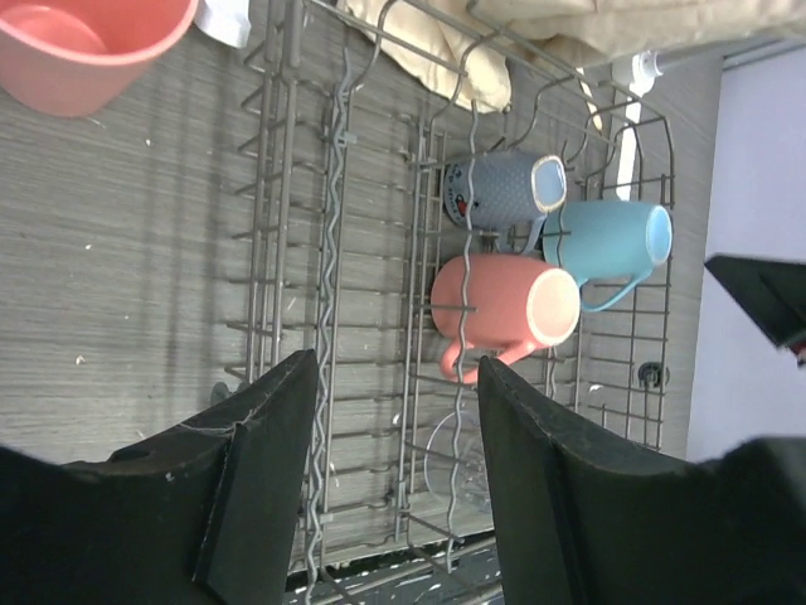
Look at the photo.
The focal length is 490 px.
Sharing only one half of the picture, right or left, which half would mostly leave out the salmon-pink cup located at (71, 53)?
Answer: Right.
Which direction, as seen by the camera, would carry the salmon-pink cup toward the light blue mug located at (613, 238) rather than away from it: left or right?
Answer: Right.
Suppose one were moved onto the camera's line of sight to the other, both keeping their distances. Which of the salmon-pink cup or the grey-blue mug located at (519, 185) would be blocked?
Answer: The grey-blue mug.
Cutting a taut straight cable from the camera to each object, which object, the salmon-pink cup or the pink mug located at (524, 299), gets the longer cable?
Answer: The pink mug.
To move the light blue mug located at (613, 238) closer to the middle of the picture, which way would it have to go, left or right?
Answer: Left.
